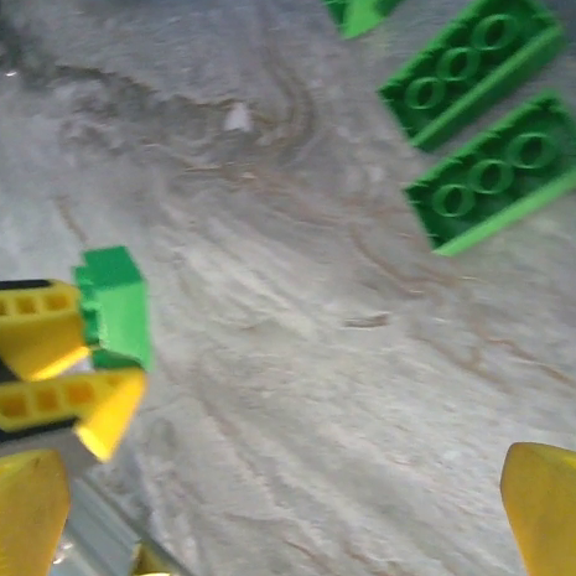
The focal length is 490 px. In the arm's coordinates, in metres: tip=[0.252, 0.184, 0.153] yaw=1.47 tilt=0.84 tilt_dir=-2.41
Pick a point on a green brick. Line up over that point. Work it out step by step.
Green brick: pixel (112, 286)
Going straight down, the gripper lands at: (495, 390)
Offset right in the image ≈ -0.107 m
Offset up in the image ≈ 0.044 m
Image right, in the arm's axes = (cos(yaw), sin(yaw)) = (cos(1.47), sin(1.47)) = (0.101, 0.995)
Image up, in the arm's axes = (-sin(yaw), cos(yaw)) = (-0.995, 0.101)
Move = offset right × image right + offset up × image up = -0.107 × (0.101, 0.995) + 0.044 × (-0.995, 0.101) = (-0.055, -0.102) m
Target = tip + move = (0.252, 0.184) + (-0.055, -0.102) = (0.197, 0.082) m
Distance to move = √((-0.055)² + (-0.102)²) = 0.116 m
Already lined up (within 0.02 m)? 0.116 ≥ 0.02, so no
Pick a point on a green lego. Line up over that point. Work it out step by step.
Green lego: pixel (506, 35)
Going straight down, the gripper lands at: (495, 390)
Offset right in the image ≈ 0.018 m
Offset up in the image ≈ 0.136 m
Image right, in the arm's axes = (cos(yaw), sin(yaw)) = (cos(1.47), sin(1.47)) = (0.101, 0.995)
Image up, in the arm's axes = (-sin(yaw), cos(yaw)) = (-0.995, 0.101)
Move = offset right × image right + offset up × image up = 0.018 × (0.101, 0.995) + 0.136 × (-0.995, 0.101) = (-0.134, 0.032) m
Target = tip + move = (0.252, 0.184) + (-0.134, 0.032) = (0.118, 0.216) m
Distance to move = √((-0.134)² + 0.032²) = 0.138 m
Already lined up (within 0.02 m)? 0.138 ≥ 0.02, so no
